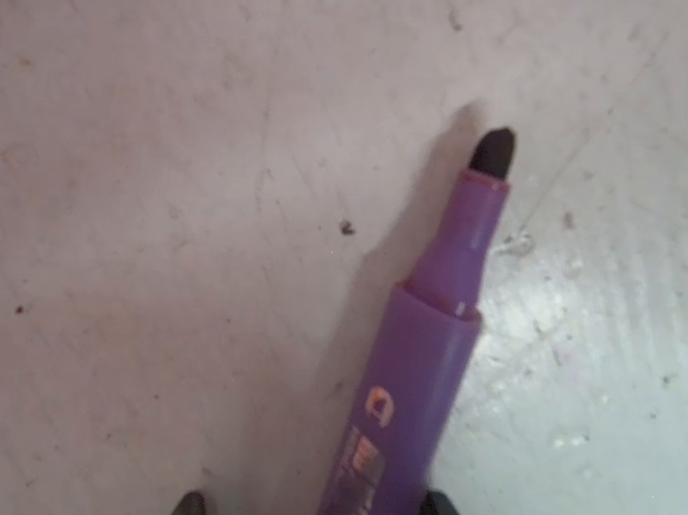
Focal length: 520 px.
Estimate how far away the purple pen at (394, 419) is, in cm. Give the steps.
Actual size ≈ 1.4 cm
Opposite edges: (354, 405), (440, 436)
Apparent size = sqrt((440 - 354)^2 + (436 - 405)^2) = 91 px
Depth = focal length * actual size / apparent size = 520 * 1.4 / 91 = 8.0 cm
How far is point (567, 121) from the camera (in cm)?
8.4
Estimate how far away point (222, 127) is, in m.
0.084
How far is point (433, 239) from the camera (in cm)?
8.1
